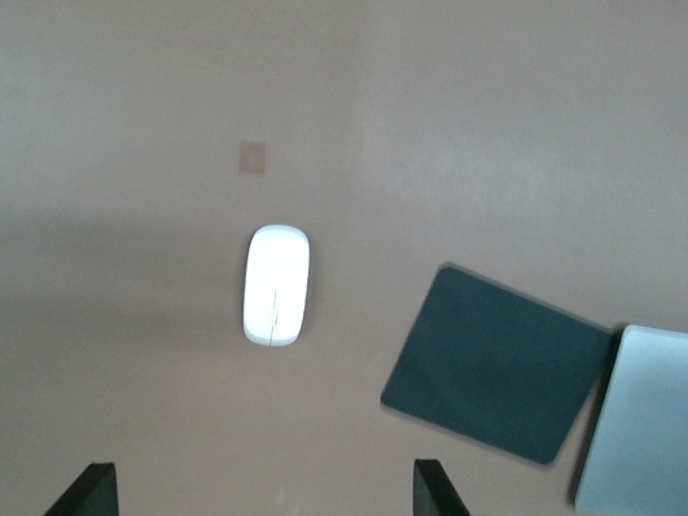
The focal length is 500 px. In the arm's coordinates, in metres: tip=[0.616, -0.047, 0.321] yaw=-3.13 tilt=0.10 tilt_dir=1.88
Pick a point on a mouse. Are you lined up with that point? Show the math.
Mouse: pixel (279, 248)
Going straight down, the gripper lands at: (278, 283)
Gap right in the image ≈ 0.001 m
Gap up in the image ≈ 0.034 m
Image right, in the arm's axes = (cos(yaw), sin(yaw)) = (cos(-3.13), sin(-3.13)) = (-1.000, -0.012)
Image up, in the arm's axes = (-sin(yaw), cos(yaw)) = (0.012, -1.000)
Move = gap right × image right + gap up × image up = 0.001 × (-1.000, -0.012) + 0.034 × (0.012, -1.000) = (-0.001, -0.034) m
Goal = tip + move = (0.616, -0.047) + (-0.001, -0.034) = (0.615, -0.081) m
Distance to move = √((-0.001)² + (-0.034)²) = 0.034 m
Lined up (within 0.02 m)? 0.034 ≥ 0.02, so no
